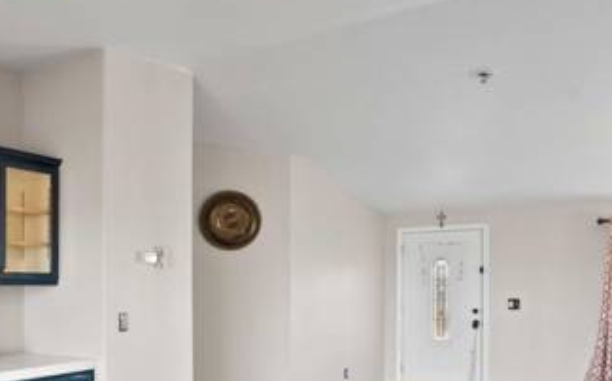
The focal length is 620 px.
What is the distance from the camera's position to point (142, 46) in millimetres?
3554

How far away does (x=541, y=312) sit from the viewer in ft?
24.1

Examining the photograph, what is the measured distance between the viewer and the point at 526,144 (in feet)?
18.3

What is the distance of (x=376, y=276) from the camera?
7.83 meters

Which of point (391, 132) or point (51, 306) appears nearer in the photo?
point (51, 306)

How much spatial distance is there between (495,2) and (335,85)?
128cm

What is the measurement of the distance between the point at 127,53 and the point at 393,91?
1.90 m

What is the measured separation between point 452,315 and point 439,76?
4096mm

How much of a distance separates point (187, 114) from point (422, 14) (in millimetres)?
1514

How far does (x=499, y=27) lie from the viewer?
12.5 feet

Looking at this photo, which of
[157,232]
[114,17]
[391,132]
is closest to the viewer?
[114,17]

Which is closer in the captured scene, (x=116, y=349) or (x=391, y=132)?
(x=116, y=349)

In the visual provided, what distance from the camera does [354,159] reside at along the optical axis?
19.9 feet

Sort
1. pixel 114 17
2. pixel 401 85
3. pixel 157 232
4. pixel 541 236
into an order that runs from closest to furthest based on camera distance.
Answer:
1. pixel 114 17
2. pixel 157 232
3. pixel 401 85
4. pixel 541 236

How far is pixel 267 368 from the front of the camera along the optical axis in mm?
5581

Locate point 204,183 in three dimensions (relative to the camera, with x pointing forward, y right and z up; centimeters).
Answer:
(558, -95, 4)

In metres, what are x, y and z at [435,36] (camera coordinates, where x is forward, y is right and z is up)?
(3.89, 0.69, 0.86)

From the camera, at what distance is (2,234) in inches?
124

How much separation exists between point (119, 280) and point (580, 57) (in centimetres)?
303

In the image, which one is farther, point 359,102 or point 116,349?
point 359,102

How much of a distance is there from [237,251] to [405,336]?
311cm

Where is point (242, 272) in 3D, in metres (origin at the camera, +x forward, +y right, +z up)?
(5.62, -0.61, -0.77)

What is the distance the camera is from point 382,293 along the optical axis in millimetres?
7942
